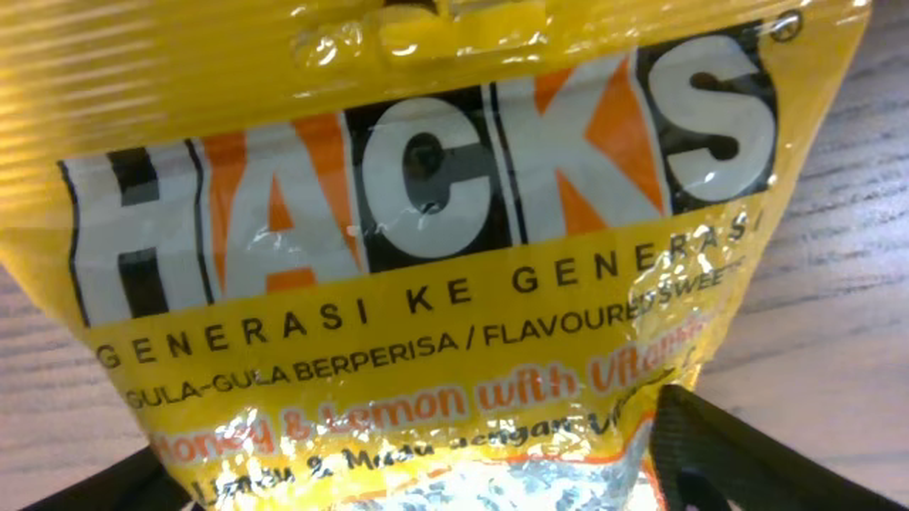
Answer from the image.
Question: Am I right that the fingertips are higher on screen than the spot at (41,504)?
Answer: yes

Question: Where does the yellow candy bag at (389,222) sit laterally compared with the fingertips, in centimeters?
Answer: 0.7 cm to the left

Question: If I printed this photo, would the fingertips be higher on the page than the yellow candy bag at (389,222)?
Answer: no

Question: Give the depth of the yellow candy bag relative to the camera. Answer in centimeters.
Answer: 5.8 cm

